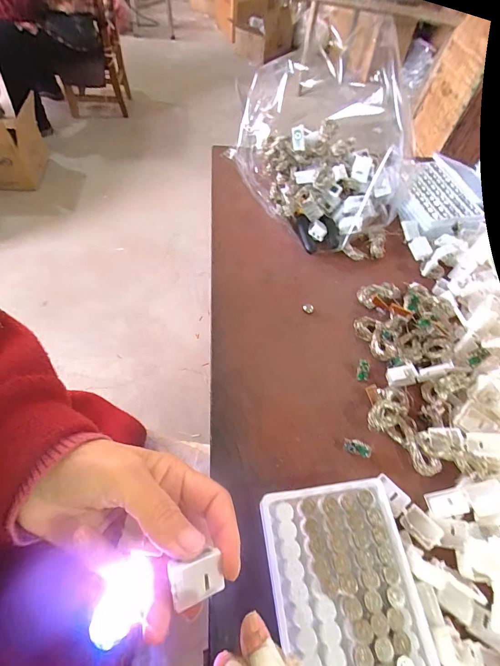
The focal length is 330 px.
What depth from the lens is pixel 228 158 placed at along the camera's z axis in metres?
0.40

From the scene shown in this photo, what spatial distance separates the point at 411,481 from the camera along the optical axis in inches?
11.15

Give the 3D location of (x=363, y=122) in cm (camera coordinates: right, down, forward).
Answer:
(16.0, -29.8, 46.5)

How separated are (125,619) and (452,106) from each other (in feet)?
4.50

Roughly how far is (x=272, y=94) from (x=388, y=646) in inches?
19.87

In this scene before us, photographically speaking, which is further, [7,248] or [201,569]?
[7,248]

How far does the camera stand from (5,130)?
4.465ft

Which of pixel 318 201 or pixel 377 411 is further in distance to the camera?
pixel 318 201

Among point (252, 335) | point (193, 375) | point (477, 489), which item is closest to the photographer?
point (477, 489)

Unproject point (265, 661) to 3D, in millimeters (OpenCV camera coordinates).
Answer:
(6, 125, 126)

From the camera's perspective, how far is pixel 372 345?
1.130 ft

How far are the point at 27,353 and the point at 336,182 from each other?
1.249ft

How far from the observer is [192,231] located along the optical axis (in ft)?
5.22

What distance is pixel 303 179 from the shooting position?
42.2 centimetres

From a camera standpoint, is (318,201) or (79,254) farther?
(79,254)

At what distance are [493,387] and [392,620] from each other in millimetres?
207

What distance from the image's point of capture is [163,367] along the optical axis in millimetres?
1064

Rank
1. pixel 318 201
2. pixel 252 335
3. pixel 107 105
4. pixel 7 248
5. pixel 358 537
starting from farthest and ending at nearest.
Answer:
pixel 107 105, pixel 7 248, pixel 318 201, pixel 252 335, pixel 358 537

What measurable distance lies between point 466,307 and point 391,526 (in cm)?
26.7

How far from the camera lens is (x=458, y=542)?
251mm

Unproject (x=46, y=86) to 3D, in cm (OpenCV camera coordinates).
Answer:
(-115.6, -140.1, 187.2)

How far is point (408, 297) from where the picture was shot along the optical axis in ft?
1.19

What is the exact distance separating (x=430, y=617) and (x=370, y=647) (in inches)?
1.96
